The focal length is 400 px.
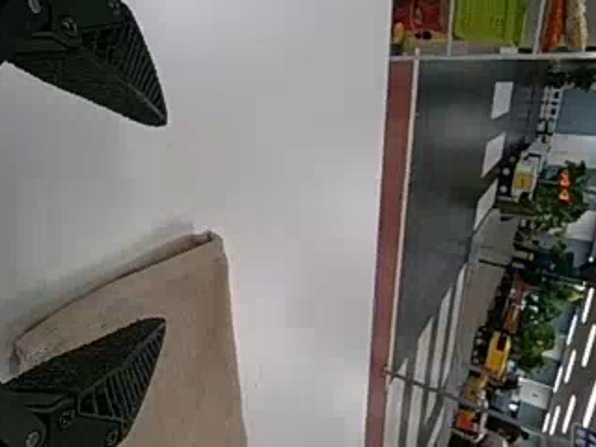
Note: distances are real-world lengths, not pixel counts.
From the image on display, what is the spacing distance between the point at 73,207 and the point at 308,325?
371 mm

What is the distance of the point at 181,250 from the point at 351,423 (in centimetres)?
59.4

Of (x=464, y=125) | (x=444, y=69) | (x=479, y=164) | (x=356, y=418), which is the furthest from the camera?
(x=479, y=164)

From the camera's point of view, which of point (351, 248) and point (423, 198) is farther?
point (423, 198)

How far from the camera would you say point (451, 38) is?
4.500ft

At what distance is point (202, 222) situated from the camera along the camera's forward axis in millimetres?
387

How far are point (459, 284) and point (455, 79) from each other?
3667 millimetres

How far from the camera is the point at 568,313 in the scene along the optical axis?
466.24 inches

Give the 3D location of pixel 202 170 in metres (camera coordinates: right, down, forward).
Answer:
(-0.087, -0.049, 0.375)

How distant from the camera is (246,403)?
501mm

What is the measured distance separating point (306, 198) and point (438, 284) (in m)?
5.05

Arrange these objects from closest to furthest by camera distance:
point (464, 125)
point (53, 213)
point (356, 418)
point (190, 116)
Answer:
point (53, 213), point (190, 116), point (356, 418), point (464, 125)

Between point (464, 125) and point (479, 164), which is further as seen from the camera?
point (479, 164)

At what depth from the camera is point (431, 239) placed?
442.9cm

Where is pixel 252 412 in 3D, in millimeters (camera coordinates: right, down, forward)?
(-57, 240, 514)

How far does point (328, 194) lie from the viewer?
55.2 centimetres

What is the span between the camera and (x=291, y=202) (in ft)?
1.61

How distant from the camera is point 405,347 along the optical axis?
4386 mm

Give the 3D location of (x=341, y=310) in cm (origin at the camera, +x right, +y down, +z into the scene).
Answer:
(7.2, 14.1, 65.5)

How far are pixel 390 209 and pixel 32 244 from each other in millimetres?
3064

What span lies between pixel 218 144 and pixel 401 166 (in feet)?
9.88

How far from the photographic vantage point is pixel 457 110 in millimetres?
4340
